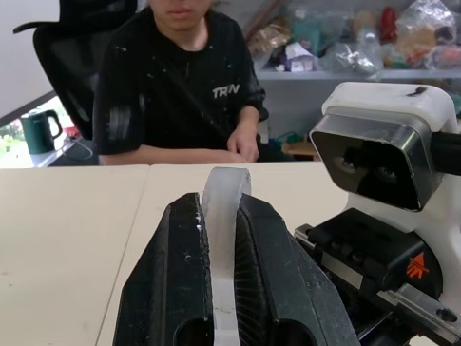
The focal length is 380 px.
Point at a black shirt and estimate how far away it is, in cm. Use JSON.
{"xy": [177, 82], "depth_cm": 88.1}
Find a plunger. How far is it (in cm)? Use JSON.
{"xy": [222, 205], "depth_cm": 9.5}
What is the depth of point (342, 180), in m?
0.161
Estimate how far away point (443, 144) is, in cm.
12.7
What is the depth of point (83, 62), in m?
1.018
